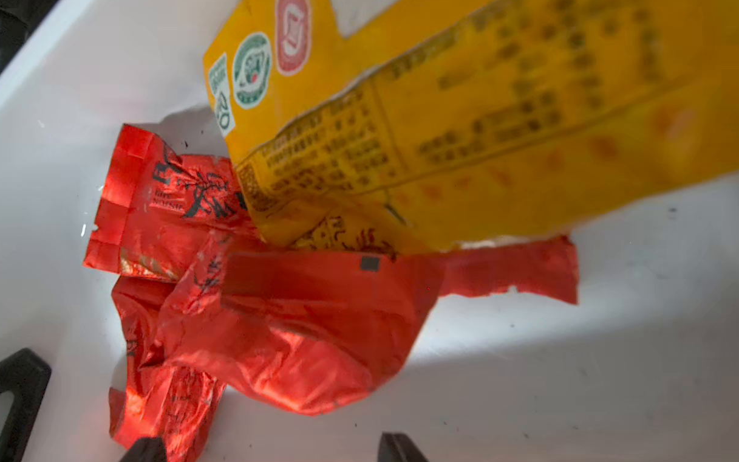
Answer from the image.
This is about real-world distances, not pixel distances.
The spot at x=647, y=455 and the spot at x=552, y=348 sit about 3.4 cm from each other.
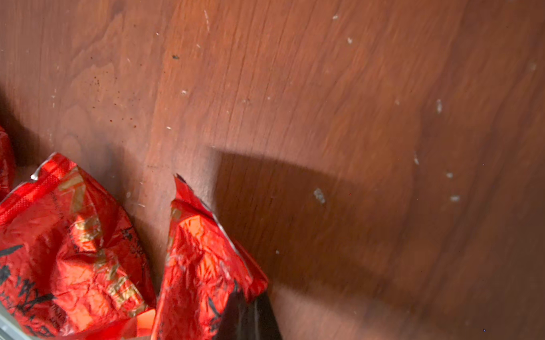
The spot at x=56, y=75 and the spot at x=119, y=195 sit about 7.1 cm from each other.
